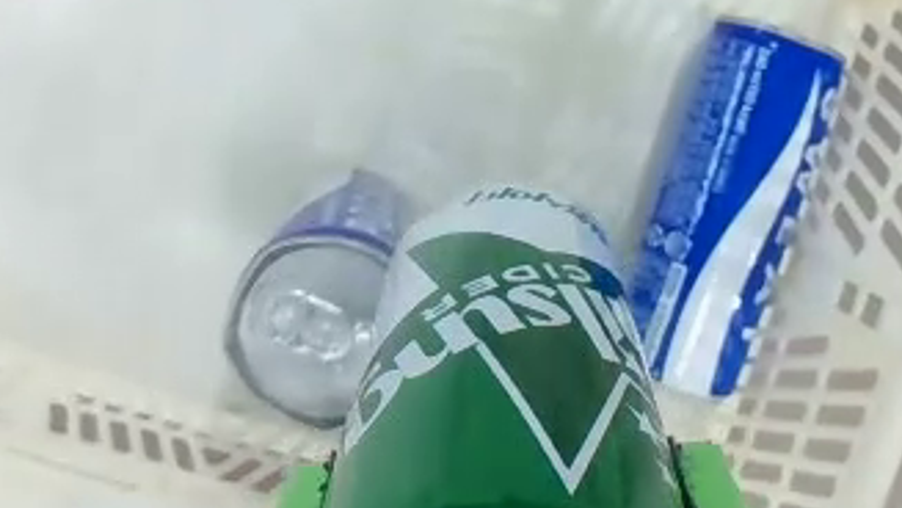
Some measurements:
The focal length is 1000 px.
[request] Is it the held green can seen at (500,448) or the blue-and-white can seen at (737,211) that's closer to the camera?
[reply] The held green can.
